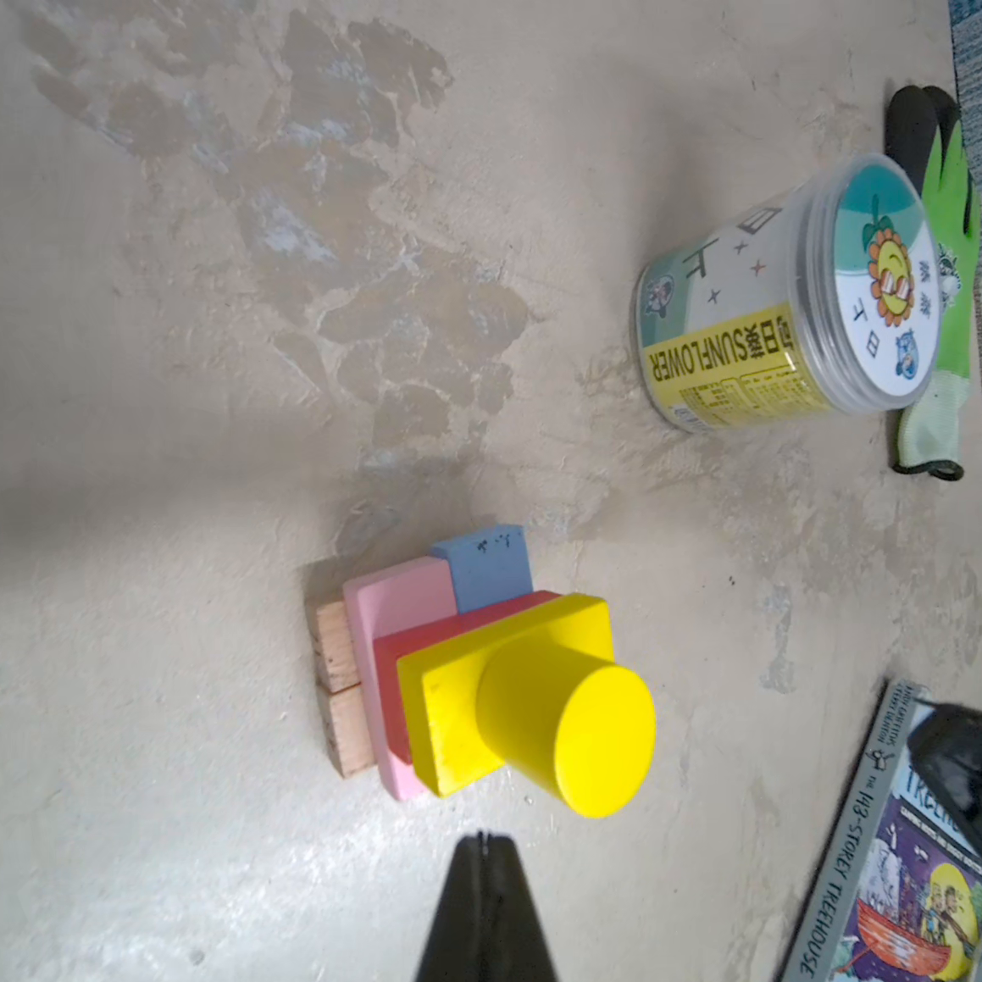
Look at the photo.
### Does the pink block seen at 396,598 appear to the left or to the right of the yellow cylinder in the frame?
left

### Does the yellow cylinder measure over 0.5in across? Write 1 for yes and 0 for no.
1

